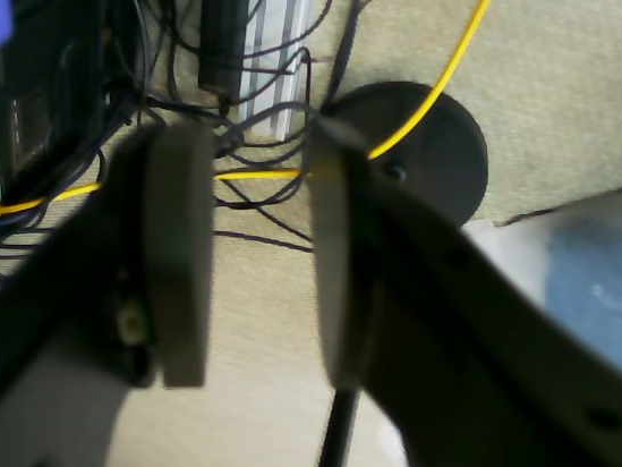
Input: Find the real distance, not the image one, between point 426,42 and point 324,105.
(A) 4.1 cm
(B) 12.5 cm
(C) 5.9 cm
(D) 8.6 cm
Output: B
Input: What's the depth of point 477,158 in this frame?
(A) 192.5 cm
(B) 40.1 cm
(C) 67.7 cm
(D) 114.1 cm
Output: C
Input: Report the depth value at point 86,349.
(A) 2.2 cm
(B) 8.0 cm
(C) 4.2 cm
(D) 15.2 cm
Output: B
Input: For this image, determine the depth of point 139,294.
(A) 4.4 cm
(B) 9.0 cm
Output: B
Input: which one is more distant point 471,262 or point 324,105
(A) point 471,262
(B) point 324,105
Output: B
Input: what is distance of point 222,81 to the camera
(A) 66.9 cm
(B) 42.0 cm
Output: A
Input: How far off is point 426,42 from whoever took this picture?
(A) 185.2 cm
(B) 108.1 cm
(C) 63.1 cm
(D) 317.1 cm
Output: C
